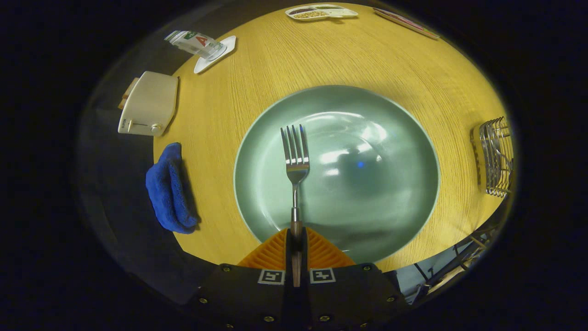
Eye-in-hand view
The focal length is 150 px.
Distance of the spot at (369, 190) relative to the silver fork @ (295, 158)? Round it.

Close to 8 centimeters.

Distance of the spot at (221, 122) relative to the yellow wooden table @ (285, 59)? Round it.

Close to 14 centimeters.

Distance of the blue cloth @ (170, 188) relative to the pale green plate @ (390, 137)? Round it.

Close to 31 centimeters.

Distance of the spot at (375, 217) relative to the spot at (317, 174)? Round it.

Close to 8 centimeters.

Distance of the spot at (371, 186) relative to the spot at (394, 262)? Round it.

Close to 12 centimeters.

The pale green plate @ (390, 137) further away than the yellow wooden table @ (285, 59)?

no

